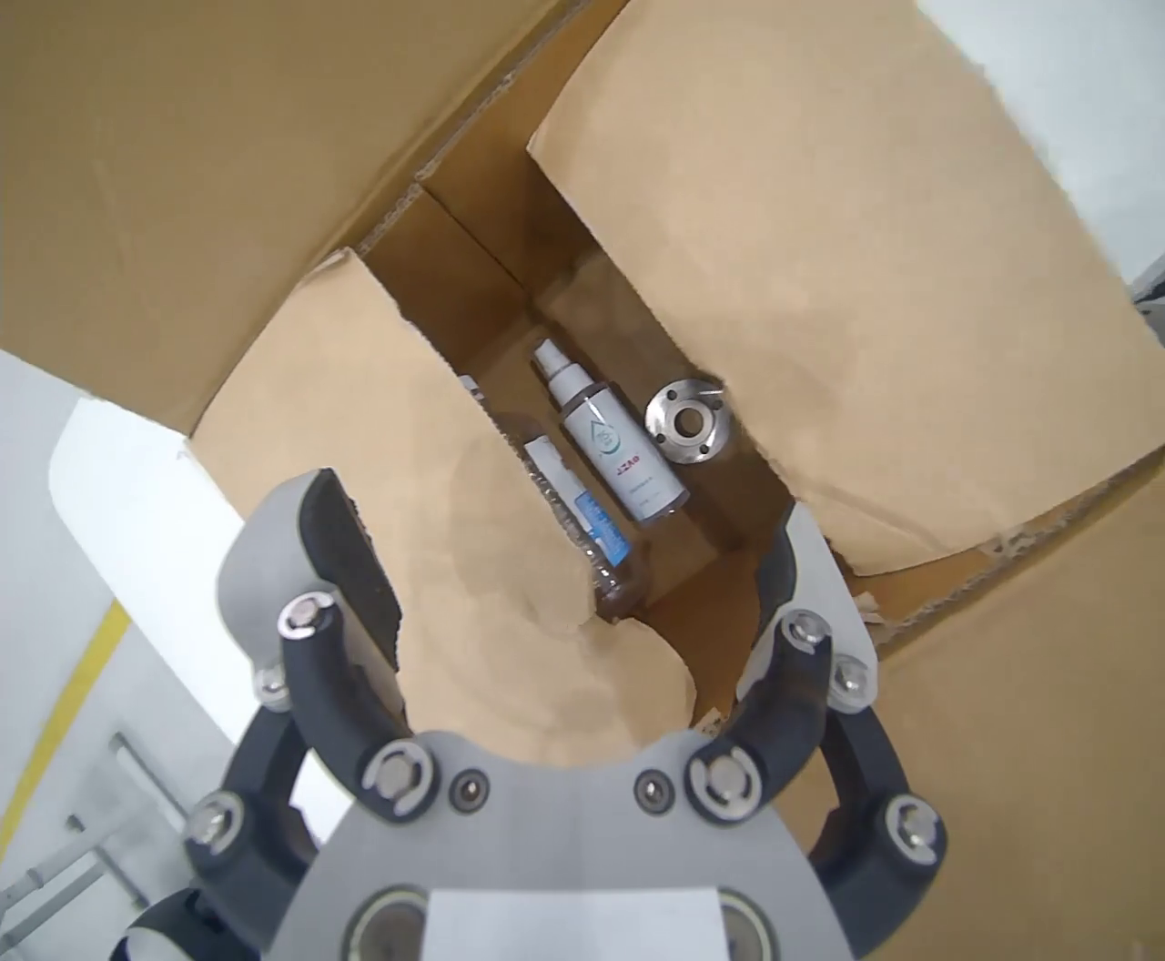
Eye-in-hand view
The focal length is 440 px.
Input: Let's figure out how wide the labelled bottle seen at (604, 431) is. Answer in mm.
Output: 34 mm or so.
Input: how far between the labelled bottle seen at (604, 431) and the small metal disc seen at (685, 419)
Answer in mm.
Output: My estimate is 62 mm.
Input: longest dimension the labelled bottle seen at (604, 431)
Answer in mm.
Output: Estimated 129 mm.
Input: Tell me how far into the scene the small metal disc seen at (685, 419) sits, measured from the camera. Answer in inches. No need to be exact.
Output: Looks like 11 in.
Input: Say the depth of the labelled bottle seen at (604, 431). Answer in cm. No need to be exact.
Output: The labelled bottle seen at (604, 431) sits about 25 cm away.
